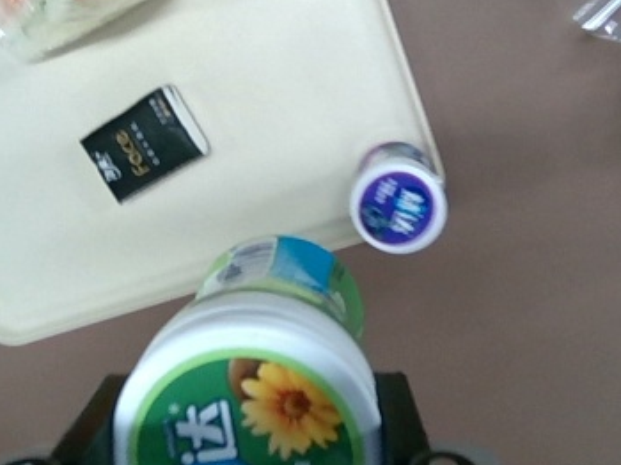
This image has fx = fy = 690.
Input: Depth of the black packet from the viewer? Report lengths in centimeters. Roughly is fine. Use a full sentence.
Output: The range from the camera to the black packet is 46 centimetres.
Input: Where in the image do you see the green gum, and how far from the camera (in centimeters)?
Output: 247,437, 13 centimetres
Input: I want to know how far the purple-lidded gum bottle at 398,201 is from the surface at 233,295. Report lengths in centimeters. Roughly is fine. Use a full sentence.
Output: The actual distance between the purple-lidded gum bottle at 398,201 and the surface at 233,295 is close to 26 centimetres.
Input: From the camera, how far is the cream-beige tray at 275,57? Report lengths in centimeters. Roughly is fine. Use a full sentence.
Output: The cream-beige tray at 275,57 has a depth from the camera of 46 centimetres.
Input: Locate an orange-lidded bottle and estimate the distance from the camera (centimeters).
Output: I can't answer that: there isn't an orange-lidded bottle in the photo.
Input: How long would a straight line from the surface at 412,299 to the surface at 162,270 be? Report lengths in centimeters. Roughly is fine. Reply in plain English.
Output: Straight-line distance, the surface at 412,299 to the surface at 162,270: 19 centimetres.
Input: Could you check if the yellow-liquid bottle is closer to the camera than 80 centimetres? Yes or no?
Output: This photo doesn't show any yellow-liquid bottle.
